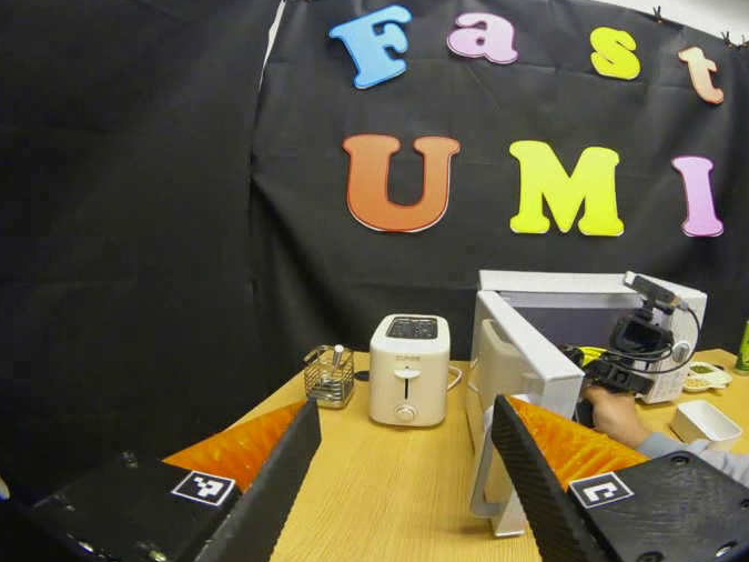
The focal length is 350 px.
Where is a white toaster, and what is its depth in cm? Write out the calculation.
Location: (408, 352)
Edges: (368, 370), (447, 370)
Apparent size = 447 - 368 = 79 px
Actual size ≈ 11.2 cm
Depth = focal length * actual size / apparent size = 350 * 11.2 / 79 = 49.6 cm
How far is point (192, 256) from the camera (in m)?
0.69
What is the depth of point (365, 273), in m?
0.89
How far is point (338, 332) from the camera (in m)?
0.90
